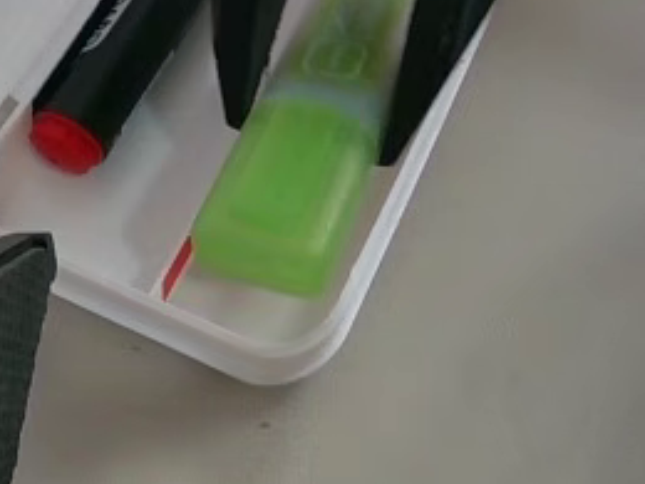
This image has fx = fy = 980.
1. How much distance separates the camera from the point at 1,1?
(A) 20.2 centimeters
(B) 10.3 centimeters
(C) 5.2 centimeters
(A)
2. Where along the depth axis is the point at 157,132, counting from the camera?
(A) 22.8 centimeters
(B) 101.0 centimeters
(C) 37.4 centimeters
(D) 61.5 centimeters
(A)
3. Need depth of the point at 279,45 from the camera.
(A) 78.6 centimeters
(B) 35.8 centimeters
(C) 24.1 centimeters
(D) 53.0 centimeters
(C)
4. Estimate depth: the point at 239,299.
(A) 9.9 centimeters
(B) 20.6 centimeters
(B)
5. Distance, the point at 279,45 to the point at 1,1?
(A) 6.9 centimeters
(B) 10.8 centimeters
(A)
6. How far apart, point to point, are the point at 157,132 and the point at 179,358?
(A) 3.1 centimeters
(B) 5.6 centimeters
(B)
